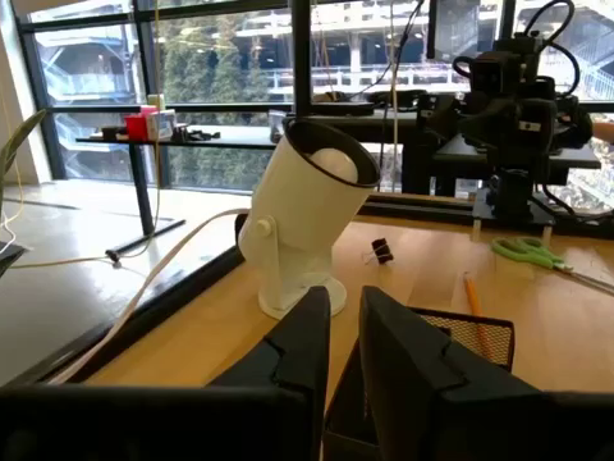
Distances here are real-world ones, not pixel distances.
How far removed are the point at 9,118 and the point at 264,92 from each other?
224.7 cm

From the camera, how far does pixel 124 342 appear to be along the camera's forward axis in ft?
1.276

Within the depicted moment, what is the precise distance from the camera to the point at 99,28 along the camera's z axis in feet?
10.488

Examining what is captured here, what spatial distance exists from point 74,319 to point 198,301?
5.610ft

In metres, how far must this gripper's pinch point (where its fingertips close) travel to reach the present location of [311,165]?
0.274

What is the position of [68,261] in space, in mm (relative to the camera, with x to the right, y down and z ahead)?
(-1379, 181, 2374)

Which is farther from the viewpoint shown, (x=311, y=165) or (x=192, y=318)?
(x=192, y=318)

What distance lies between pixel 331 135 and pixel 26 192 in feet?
14.035

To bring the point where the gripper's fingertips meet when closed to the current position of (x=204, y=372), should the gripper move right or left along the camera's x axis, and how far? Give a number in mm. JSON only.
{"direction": "left", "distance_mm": 100}

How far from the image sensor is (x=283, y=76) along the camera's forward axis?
2.805 metres

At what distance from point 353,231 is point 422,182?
503 millimetres

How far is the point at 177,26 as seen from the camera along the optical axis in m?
2.945

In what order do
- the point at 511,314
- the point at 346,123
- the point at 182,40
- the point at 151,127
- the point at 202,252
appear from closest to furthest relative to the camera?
1. the point at 511,314
2. the point at 202,252
3. the point at 346,123
4. the point at 151,127
5. the point at 182,40

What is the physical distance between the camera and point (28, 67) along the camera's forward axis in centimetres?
347.8

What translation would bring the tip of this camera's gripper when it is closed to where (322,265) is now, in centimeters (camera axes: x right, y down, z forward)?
(0.9, 2.1, 37.7)

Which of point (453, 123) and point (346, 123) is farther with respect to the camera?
point (346, 123)

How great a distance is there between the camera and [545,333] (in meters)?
0.401

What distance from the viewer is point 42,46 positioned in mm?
3413

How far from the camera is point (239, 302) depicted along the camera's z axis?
471mm

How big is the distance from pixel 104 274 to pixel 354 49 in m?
2.003

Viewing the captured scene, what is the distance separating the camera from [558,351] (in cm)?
37.3

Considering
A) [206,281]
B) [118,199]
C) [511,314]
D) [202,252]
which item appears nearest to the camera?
[511,314]

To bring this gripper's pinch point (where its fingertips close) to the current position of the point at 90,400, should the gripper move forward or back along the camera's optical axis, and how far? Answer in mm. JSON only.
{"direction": "back", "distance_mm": 75}

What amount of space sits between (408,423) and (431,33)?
986mm

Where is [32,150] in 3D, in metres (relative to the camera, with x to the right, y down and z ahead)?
(-2.487, -0.724, 3.723)

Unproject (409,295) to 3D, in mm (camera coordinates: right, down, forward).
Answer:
(122, 77, 491)

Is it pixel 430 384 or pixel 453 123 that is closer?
pixel 430 384
